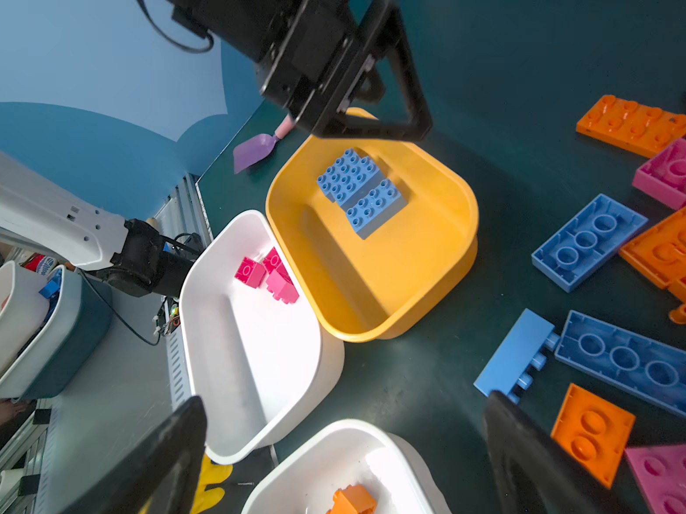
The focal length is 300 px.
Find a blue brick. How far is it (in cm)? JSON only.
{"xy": [591, 237], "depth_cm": 21.3}
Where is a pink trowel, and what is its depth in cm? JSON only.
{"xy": [255, 148], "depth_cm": 54.7}
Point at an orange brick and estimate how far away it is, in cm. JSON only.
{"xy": [638, 128], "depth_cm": 23.0}
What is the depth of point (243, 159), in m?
0.553
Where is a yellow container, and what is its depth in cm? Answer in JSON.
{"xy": [372, 283], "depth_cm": 31.8}
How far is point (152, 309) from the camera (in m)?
0.553
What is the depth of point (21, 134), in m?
0.540
